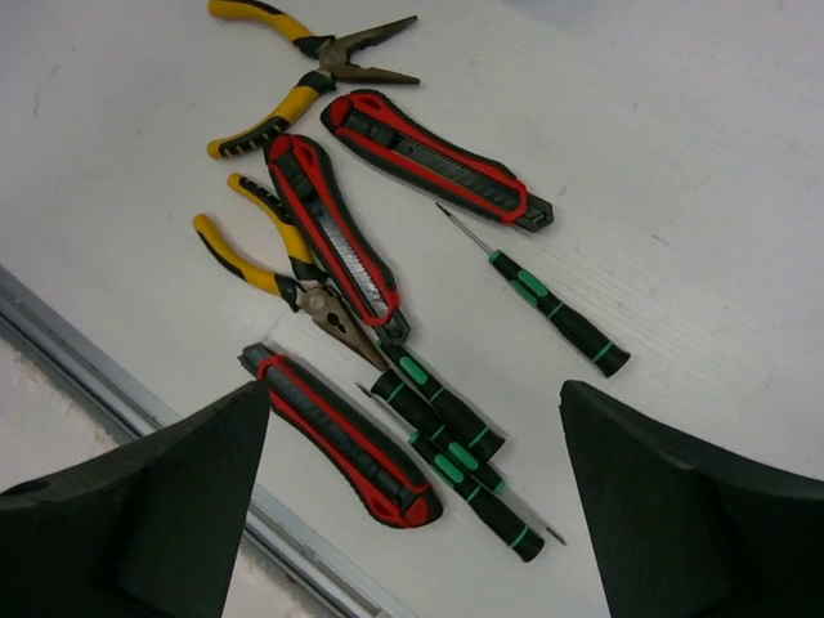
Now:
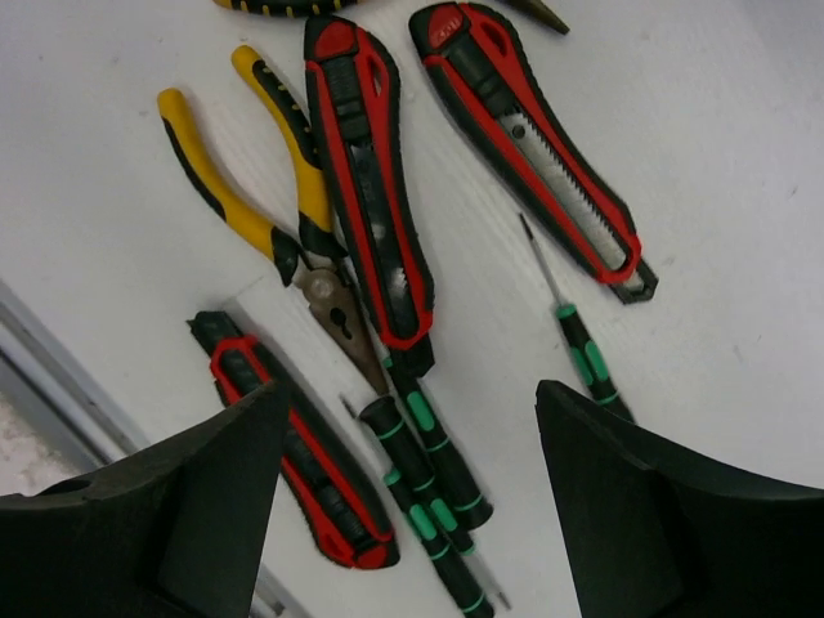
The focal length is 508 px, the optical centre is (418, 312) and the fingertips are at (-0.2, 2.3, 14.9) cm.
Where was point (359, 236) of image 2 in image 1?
[329, 257]
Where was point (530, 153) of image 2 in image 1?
[421, 159]
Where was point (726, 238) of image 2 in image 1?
[600, 158]
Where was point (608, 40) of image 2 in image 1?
[450, 74]
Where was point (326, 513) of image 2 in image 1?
[367, 478]
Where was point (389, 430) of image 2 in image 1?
[392, 392]
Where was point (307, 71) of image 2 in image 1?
[269, 170]
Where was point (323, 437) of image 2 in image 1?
[351, 417]
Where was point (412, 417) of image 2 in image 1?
[409, 377]
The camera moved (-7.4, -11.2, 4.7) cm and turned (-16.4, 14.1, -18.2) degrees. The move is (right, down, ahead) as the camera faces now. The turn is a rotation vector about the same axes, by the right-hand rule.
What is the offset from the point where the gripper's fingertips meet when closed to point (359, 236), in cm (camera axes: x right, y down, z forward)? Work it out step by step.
Match in image 1: (329, 257)
Lens distortion: small
Without the rotation = (329, 257) rotated by (16.4, -14.1, 18.2) degrees = (230, 39)
Parallax in y = 39 - 236 = -197 px
Pixels from centre = 39 - 312 = -273 px
Depth = (focal length * move down - pixels from centre * move ahead) / parallax = (508 * (-11.2) - (-273) * 4.7) / (-197) = (-5689.6 - (-1283.1)) / (-197) = -4406.5 / (-197) = 22.4 cm
Right of the camera = (x - centre x) * depth / focal length = (359 - 418) * 22.4 / 508 = -2.6 cm
Down from the camera = (y - centre y) * depth / focal length = (236 - 312) * 22.4 / 508 = -3.4 cm
Offset = (right, down, depth) - fingertips = (-2.6, -3.4, 22.4) - (-0.2, 2.3, 14.9) = (-2.4, -5.7, 7.5) cm
Would the fingertips close on that exact spot? no
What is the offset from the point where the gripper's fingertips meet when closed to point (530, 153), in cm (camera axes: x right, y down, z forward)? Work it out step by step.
Match in image 1: (421, 159)
Lens distortion: small
Without the rotation = (421, 159) rotated by (16.4, -14.1, 18.2) degrees = (368, -34)
Parallax in y = -34 - 153 = -187 px
Pixels from centre = -34 - 312 = -346 px
Depth = (focal length * move down - pixels from centre * move ahead) / parallax = (508 * (-11.2) - (-346) * 4.7) / (-187) = (-5689.6 - (-1626.2)) / (-187) = -4063.4 / (-187) = 21.7 cm
Right of the camera = (x - centre x) * depth / focal length = (530 - 418) * 21.7 / 508 = 4.8 cm
Down from the camera = (y - centre y) * depth / focal length = (153 - 312) * 21.7 / 508 = -6.8 cm
Offset = (right, down, depth) - fingertips = (4.8, -6.8, 21.7) - (-0.2, 2.3, 14.9) = (5.0, -9.1, 6.8) cm
Would the fingertips close on that exact spot? no
